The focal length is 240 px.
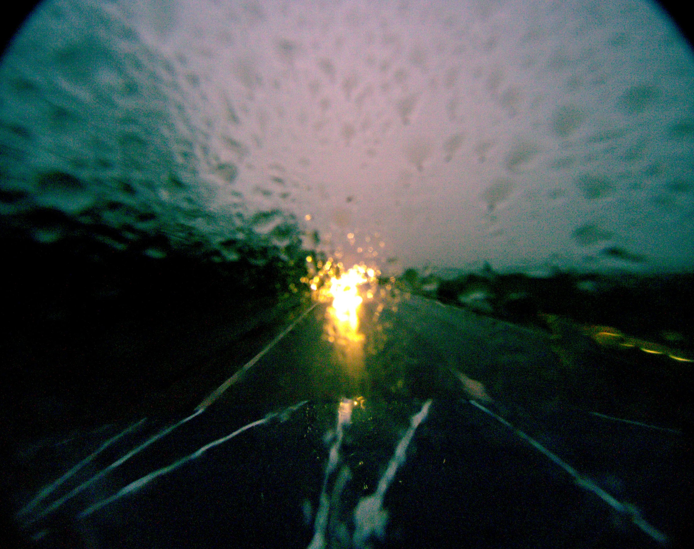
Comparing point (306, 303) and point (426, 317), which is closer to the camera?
point (426, 317)

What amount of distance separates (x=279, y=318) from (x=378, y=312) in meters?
4.35

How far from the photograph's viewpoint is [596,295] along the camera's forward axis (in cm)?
2493

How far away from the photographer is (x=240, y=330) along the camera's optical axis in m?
8.90

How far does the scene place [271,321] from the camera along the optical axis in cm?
1050

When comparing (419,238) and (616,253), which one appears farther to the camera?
(419,238)

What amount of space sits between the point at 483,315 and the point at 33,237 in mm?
16527

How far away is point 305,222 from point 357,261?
3674cm

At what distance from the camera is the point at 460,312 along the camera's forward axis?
1114 cm

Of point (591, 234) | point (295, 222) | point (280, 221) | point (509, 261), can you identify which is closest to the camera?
point (591, 234)

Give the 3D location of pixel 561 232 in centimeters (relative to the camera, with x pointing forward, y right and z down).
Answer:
(172, 151, -32)

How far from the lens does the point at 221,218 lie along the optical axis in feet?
44.7

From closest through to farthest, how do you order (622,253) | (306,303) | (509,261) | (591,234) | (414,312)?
(622,253), (591,234), (509,261), (414,312), (306,303)

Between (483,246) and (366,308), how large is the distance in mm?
10059

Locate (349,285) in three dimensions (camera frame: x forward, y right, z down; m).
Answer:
(29.70, 0.19, 1.01)

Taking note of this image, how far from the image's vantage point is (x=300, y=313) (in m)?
11.9

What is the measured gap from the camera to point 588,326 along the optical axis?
37.1 ft

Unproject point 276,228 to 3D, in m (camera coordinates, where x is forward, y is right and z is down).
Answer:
(38.88, -11.41, -7.77)

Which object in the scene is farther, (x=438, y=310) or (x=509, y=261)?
(x=438, y=310)

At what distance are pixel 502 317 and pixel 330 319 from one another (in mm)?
7172

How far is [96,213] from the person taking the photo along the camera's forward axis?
23.2 feet

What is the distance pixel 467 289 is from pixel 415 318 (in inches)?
1150

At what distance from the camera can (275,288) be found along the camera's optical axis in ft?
87.1
